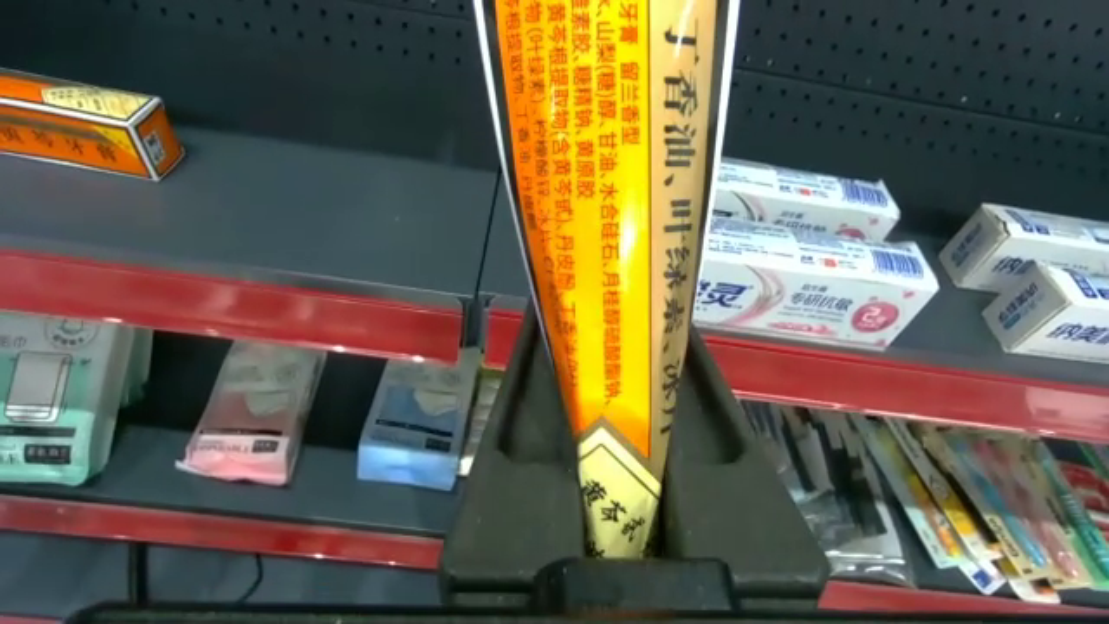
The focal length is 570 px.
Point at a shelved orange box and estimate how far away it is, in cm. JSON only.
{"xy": [78, 118], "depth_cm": 36.7}
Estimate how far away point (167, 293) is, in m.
0.354
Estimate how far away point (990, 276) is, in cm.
43.2
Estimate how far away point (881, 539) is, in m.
0.712
